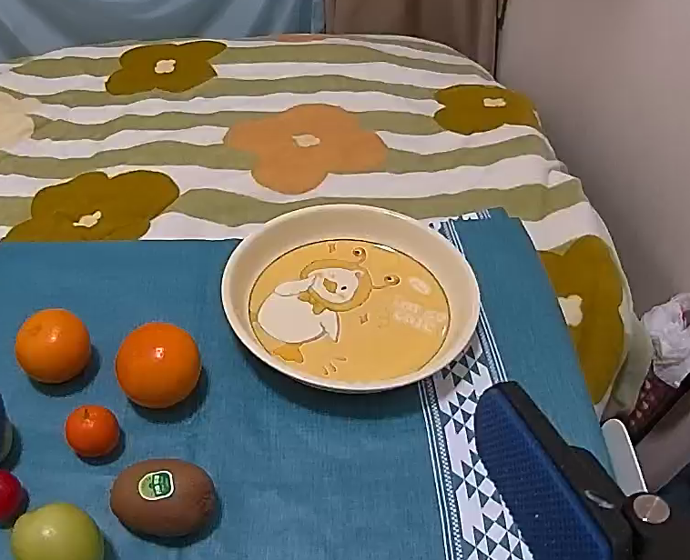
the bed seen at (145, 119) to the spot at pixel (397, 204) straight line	539 mm.
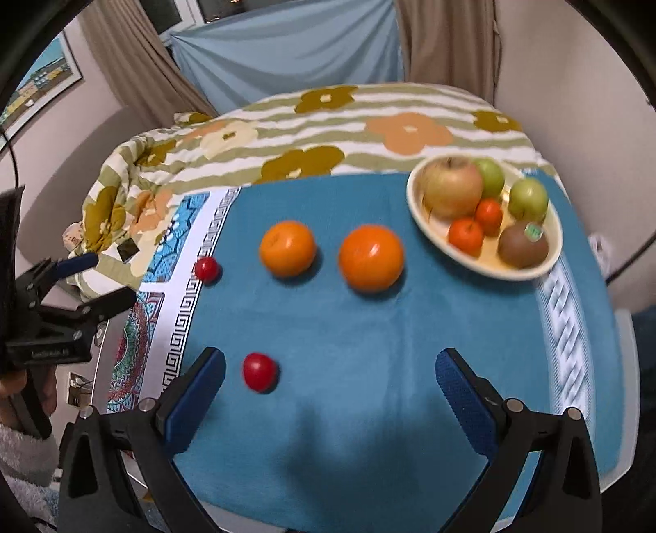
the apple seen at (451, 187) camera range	217 mm.
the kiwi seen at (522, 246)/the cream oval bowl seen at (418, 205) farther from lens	The cream oval bowl.
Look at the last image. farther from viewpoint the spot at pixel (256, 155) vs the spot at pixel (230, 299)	The spot at pixel (256, 155).
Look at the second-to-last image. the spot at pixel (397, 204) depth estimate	880 mm.
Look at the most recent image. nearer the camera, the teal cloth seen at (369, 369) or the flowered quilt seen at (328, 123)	The teal cloth.
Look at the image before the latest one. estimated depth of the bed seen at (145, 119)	1027 mm.
